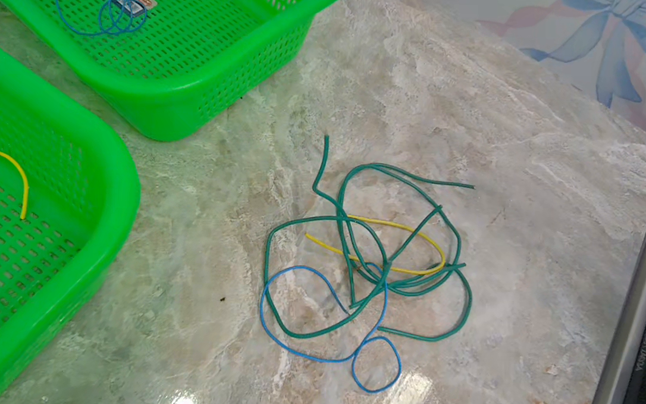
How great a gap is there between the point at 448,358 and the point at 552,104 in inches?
12.56

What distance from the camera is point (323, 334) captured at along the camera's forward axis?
29.4 centimetres

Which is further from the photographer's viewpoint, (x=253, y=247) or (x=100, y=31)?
(x=100, y=31)

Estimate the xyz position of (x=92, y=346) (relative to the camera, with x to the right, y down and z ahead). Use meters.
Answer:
(-0.155, 0.091, 0.256)

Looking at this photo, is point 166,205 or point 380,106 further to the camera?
point 380,106

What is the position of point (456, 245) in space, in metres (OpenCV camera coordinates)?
(0.115, 0.036, 0.356)

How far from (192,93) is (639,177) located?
1.511ft

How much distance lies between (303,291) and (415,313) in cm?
9.0

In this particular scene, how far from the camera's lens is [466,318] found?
32.0cm

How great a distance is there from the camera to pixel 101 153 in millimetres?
223

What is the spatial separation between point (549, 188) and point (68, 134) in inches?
16.44

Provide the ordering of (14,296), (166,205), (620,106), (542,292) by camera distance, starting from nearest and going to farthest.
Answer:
(14,296)
(166,205)
(542,292)
(620,106)

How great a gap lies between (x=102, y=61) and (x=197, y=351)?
27.4 cm

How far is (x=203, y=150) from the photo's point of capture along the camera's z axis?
13.70 inches

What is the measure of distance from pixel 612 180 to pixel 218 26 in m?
0.44

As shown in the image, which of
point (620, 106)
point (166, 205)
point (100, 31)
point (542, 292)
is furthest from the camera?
point (620, 106)

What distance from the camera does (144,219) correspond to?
30.5 cm

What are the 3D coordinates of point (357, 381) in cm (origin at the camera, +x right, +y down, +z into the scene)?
(2.3, 11.9, 28.3)

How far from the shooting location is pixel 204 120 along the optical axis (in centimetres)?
34.0

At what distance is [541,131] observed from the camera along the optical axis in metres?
0.45

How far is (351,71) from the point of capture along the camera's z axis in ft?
1.42

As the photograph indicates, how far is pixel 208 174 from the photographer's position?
337 millimetres
